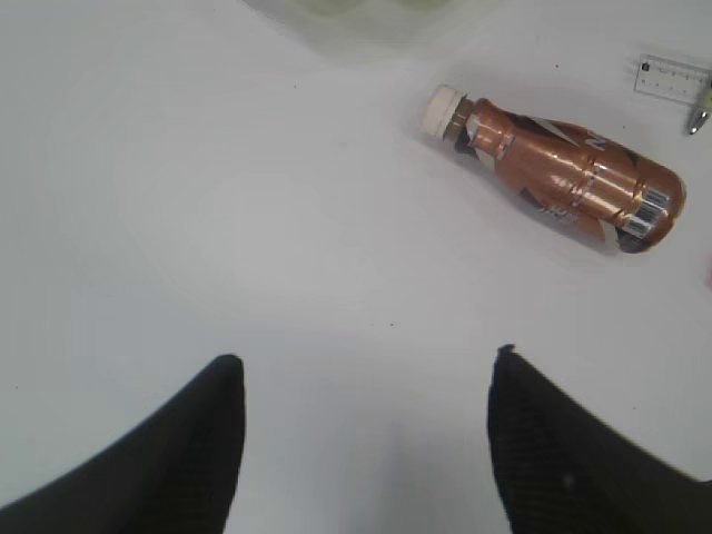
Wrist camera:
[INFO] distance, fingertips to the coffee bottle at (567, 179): 25.6 centimetres.
